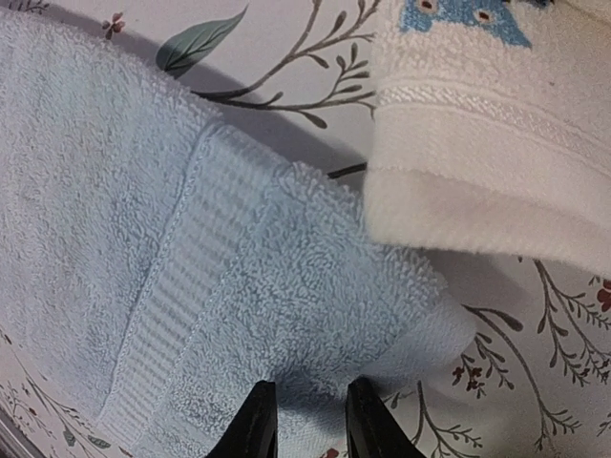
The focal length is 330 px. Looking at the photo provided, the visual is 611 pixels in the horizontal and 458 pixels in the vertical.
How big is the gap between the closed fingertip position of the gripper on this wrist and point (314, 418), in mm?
13

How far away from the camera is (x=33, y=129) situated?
9.3 cm

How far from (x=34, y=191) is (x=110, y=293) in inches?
2.15

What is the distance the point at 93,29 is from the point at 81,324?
11.7cm

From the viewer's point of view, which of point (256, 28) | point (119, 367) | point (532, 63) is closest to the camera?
point (532, 63)

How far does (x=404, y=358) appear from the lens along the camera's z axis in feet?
0.277

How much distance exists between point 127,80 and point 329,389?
4.44 inches

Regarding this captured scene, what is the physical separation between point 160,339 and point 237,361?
29 mm

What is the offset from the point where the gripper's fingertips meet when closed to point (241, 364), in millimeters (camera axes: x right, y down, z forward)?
(-22, -9, 3)

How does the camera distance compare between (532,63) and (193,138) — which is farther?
(193,138)

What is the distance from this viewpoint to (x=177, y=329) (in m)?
0.098

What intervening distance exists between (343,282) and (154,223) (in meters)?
0.058

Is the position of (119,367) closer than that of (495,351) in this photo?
No

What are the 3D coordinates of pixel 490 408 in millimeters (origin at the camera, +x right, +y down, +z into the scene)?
(65, 65, 91)

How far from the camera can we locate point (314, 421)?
98 millimetres

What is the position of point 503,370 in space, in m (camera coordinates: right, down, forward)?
(0.065, 0.048, 0.087)

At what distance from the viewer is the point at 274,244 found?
8.4 centimetres

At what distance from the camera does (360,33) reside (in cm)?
7.6

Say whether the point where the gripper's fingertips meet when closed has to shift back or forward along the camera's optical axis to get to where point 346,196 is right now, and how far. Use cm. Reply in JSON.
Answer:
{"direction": "back", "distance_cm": 1.7}

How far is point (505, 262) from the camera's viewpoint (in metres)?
0.081

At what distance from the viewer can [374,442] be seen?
5.9 cm

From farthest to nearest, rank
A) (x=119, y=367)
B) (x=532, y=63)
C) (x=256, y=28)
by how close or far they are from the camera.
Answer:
(x=119, y=367) > (x=256, y=28) > (x=532, y=63)

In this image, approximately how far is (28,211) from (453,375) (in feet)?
0.568

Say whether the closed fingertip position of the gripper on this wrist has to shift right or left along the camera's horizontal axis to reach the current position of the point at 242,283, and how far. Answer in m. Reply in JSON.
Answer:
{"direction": "left", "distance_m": 0.020}

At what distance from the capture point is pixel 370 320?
0.083 metres

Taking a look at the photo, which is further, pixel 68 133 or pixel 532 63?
pixel 68 133

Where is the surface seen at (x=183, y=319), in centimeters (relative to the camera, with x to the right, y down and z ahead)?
(-3.9, 2.9, 9.6)
